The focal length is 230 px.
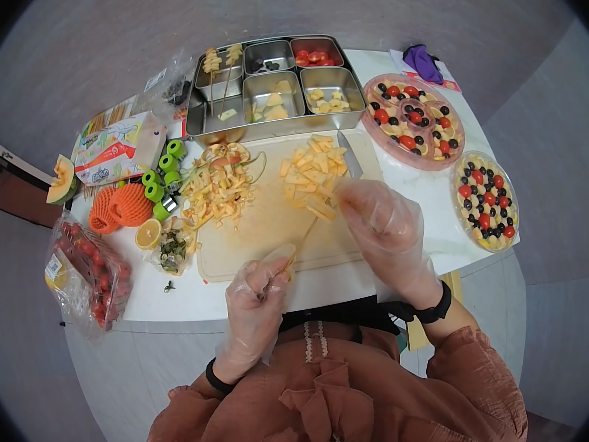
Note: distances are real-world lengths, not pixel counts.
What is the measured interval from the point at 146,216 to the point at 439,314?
0.492 m

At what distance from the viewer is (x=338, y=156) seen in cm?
36.0

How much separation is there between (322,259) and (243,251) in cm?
12.4

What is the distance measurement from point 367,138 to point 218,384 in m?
0.482

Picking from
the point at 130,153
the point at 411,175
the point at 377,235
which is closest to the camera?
the point at 377,235

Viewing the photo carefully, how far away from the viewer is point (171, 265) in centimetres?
32.5

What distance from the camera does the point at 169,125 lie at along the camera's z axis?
1.398 ft

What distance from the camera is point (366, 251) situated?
22.8 centimetres

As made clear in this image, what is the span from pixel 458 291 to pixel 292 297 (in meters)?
0.625

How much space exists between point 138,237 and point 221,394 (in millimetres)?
291

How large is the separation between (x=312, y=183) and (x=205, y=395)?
0.371 meters

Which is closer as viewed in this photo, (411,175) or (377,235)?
(377,235)

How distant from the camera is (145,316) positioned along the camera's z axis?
0.332 meters

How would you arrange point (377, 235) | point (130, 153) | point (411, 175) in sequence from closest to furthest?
point (377, 235) → point (130, 153) → point (411, 175)

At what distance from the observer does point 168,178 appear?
366 millimetres

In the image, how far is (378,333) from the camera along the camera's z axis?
38.9 cm

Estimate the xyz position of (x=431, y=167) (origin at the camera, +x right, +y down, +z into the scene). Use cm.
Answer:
(26.6, -10.6, 37.4)

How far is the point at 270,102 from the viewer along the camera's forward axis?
42.1 cm

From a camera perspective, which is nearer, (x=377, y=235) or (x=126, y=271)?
(x=377, y=235)

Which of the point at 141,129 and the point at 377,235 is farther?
the point at 141,129

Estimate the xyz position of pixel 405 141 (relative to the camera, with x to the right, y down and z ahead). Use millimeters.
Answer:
(216, -158, 389)

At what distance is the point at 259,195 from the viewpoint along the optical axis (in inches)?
14.74

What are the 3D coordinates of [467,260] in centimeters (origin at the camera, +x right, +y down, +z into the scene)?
(33.2, 7.5, 33.9)
